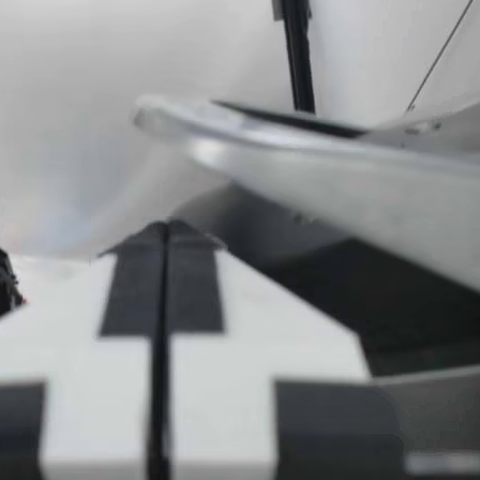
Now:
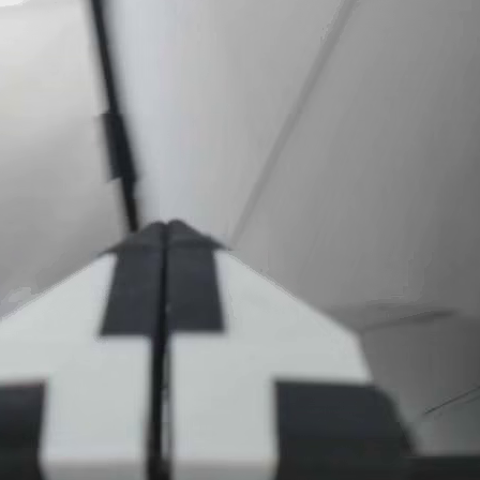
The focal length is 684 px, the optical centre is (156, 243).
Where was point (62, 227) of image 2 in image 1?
[222, 78]
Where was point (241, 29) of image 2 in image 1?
out of view
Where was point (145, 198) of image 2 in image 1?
[318, 39]
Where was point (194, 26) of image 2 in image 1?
out of view
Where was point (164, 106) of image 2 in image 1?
out of view
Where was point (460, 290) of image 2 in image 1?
out of view
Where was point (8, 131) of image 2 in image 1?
out of view
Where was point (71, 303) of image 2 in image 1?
on the gripper
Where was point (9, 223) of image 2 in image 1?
[165, 72]
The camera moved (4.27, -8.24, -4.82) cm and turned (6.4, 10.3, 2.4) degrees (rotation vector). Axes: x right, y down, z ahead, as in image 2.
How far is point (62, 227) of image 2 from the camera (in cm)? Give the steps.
Same point in image 1: (222, 78)
Lens distortion: small
Corrected for the turn = (222, 78) rotated by (-6.4, -10.3, -2.4) degrees = (93, 157)
Shift in y = 157 − 227 = -70 px
Pixels from centre = 157 − 243 = -86 px
Depth = (focal length × move down − pixels from centre × move ahead) / shift = (684 × (-8.24) − (-86) × (-4.82)) / (-70) = (-5636.16 − 414.52) / (-70) = -6050.68 / (-70) = 86.4 cm
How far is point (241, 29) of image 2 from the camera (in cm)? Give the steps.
Same point in image 1: out of view, so can't triangulate
Depth ≈ 51.5 cm
